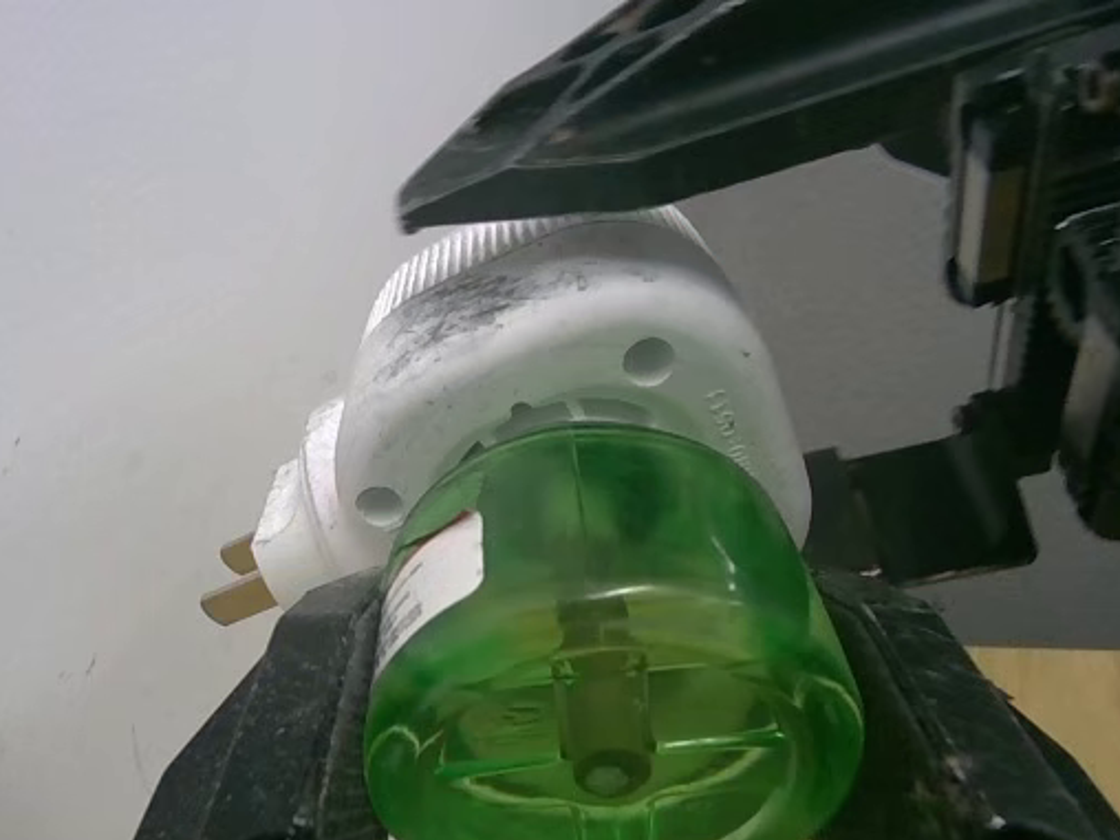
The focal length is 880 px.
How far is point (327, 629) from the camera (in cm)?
8.0
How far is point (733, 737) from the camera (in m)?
0.068
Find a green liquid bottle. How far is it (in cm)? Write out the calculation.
Pixel: (614, 722)
Edges: (378, 654), (851, 682)
Apparent size = √((851 - 378)² + (682 - 654)²) = 474 px
Physical size ≈ 3.7 cm
Distance = focal length × physical size / apparent size = 880 × 3.7 / 474 = 6.9 cm
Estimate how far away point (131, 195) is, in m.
0.243
